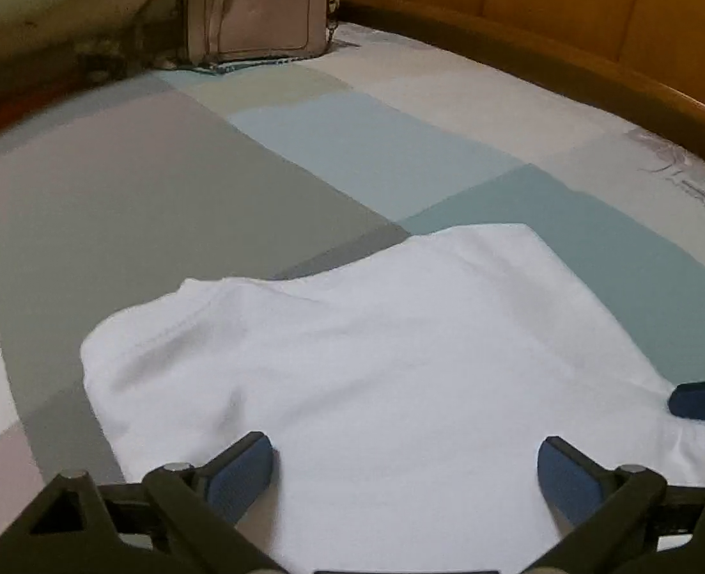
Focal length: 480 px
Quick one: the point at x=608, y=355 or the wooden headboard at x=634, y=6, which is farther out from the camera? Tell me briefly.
Looks like the wooden headboard at x=634, y=6.

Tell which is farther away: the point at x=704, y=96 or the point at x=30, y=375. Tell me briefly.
The point at x=704, y=96.

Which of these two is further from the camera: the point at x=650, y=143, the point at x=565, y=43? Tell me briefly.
Farther: the point at x=565, y=43

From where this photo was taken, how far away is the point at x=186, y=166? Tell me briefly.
Approximately 35.3 centimetres.

